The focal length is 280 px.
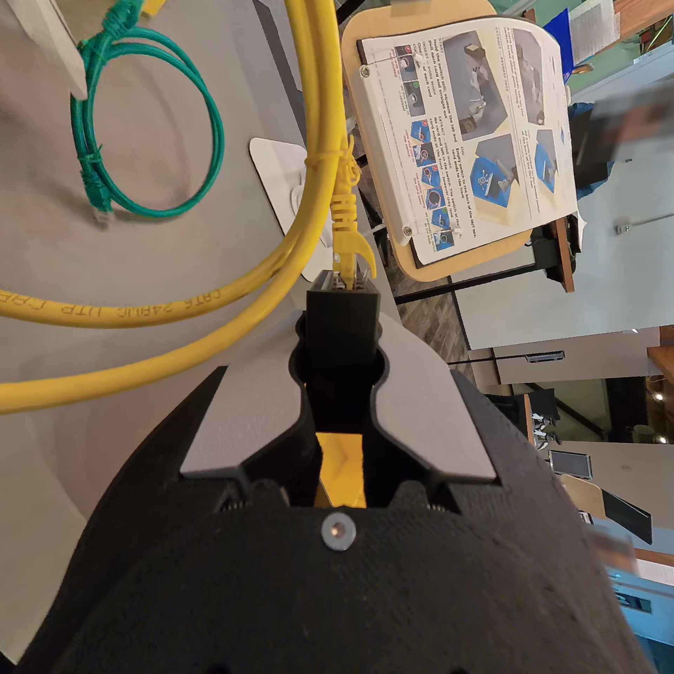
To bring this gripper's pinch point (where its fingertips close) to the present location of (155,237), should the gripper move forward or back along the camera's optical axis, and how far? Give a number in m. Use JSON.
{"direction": "forward", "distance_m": 0.138}

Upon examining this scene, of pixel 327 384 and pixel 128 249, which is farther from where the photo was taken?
pixel 128 249

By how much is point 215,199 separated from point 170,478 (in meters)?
0.366

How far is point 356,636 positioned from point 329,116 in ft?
0.360

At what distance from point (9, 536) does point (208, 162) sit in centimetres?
38.4

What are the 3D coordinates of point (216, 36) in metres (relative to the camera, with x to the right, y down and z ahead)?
(-0.168, -0.417, 0.392)

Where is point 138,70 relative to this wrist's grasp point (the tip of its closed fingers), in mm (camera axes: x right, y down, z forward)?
(-207, -268, 151)

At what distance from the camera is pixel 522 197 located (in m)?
0.426

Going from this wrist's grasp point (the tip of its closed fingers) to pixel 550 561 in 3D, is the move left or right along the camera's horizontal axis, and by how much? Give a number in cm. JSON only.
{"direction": "right", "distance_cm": 3.7}

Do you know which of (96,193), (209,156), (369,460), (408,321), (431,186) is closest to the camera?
(369,460)

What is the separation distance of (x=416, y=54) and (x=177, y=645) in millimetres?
526

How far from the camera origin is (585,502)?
6.890 feet

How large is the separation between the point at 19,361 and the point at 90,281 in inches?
2.96

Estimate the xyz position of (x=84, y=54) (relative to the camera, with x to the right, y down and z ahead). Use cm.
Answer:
(-16.9, -18.8, 18.8)

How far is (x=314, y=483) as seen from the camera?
0.323ft

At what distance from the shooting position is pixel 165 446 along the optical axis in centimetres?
6.7

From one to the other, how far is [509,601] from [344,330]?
7.0 cm

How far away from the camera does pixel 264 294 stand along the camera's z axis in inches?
3.50

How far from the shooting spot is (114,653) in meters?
0.037

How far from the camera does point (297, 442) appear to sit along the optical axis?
2.77 inches

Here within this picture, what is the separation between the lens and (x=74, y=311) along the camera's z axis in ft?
0.295

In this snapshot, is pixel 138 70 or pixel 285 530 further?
pixel 138 70

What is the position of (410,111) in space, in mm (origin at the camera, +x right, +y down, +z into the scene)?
(96, -295, 371)

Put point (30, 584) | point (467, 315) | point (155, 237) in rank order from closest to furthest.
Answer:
point (30, 584) < point (155, 237) < point (467, 315)

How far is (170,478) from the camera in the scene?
2.38 inches

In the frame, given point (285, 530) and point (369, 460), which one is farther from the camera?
point (369, 460)

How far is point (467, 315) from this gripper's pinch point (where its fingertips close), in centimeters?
499.9
